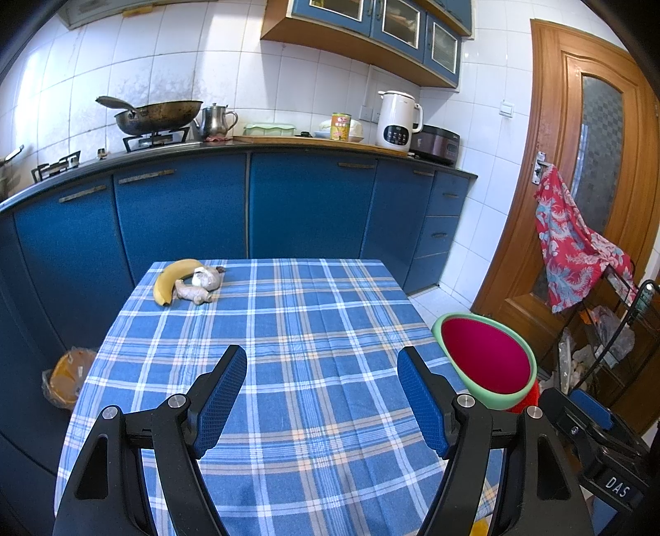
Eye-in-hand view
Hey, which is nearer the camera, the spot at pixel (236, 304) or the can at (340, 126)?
The spot at pixel (236, 304)
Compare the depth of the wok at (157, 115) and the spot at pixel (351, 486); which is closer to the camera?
The spot at pixel (351, 486)
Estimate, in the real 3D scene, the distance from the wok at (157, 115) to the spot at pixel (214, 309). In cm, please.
62.9 cm
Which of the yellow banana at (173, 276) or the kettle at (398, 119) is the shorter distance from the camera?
The yellow banana
